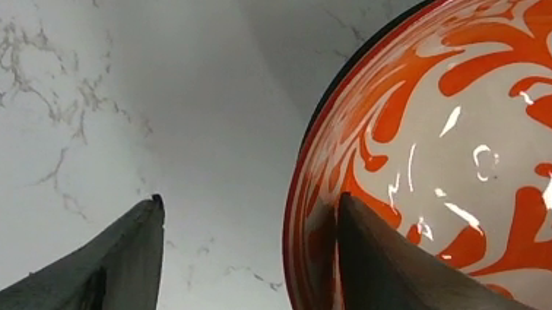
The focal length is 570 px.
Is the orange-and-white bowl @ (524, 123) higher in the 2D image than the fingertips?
yes

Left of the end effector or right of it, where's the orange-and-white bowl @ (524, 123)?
right

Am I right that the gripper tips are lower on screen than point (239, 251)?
no

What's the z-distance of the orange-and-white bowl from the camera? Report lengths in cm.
15.7

